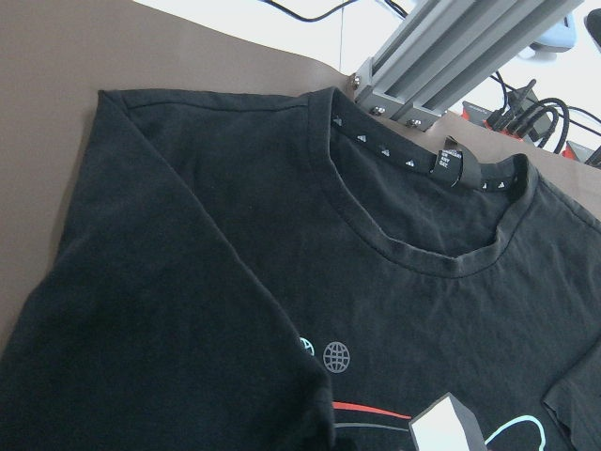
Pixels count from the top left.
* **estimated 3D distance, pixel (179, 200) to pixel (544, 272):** 28.9 cm
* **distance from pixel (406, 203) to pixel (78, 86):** 22.3 cm
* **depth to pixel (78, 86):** 25.2 cm
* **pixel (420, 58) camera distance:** 27.5 cm
